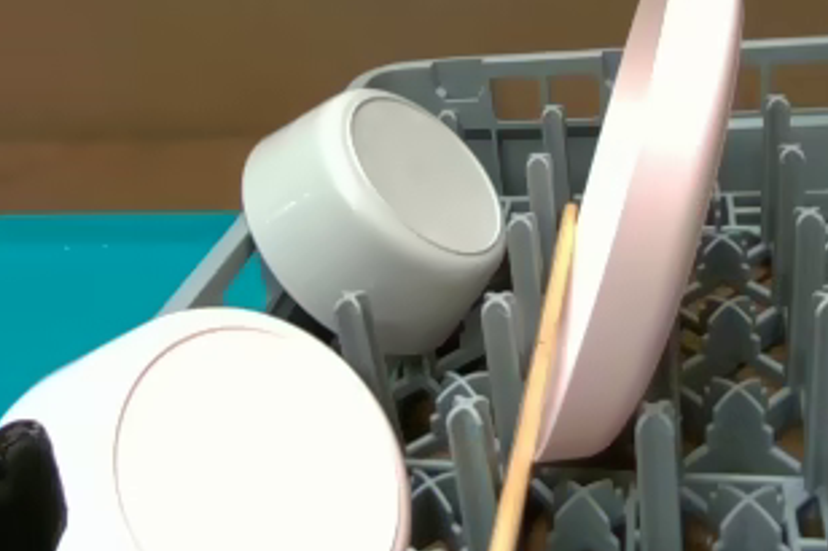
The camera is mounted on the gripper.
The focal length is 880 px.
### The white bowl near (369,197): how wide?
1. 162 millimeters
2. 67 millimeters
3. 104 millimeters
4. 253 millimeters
3

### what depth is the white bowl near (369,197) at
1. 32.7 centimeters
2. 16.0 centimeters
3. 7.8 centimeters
1

